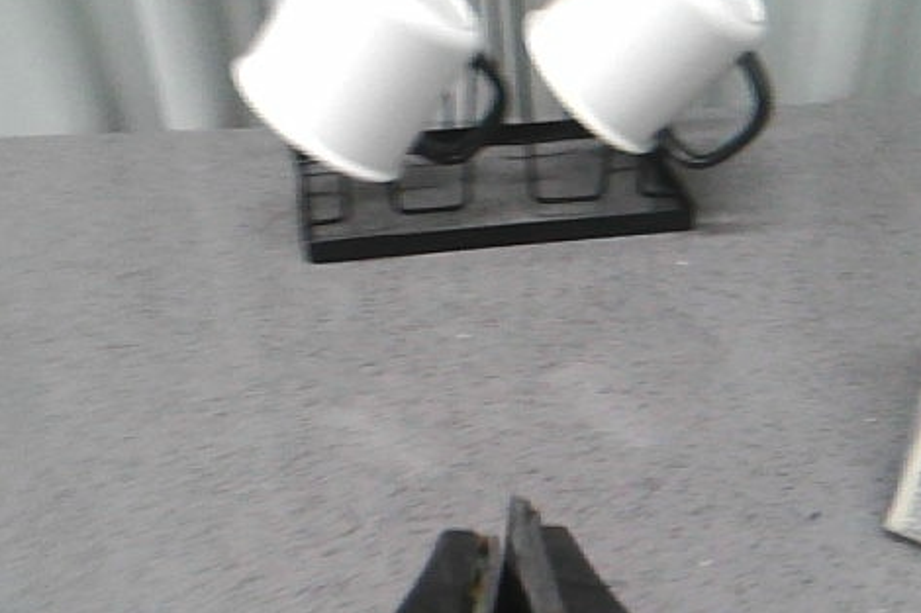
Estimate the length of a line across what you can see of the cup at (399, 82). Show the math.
True size ≈ 12.6 cm
Endpoints: (279, 2), (486, 140)
Size in the image = √((486 - 279)² + (140 - 2)²) = 249 px
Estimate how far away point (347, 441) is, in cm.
42.0
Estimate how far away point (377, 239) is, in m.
0.530
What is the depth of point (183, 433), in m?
0.425
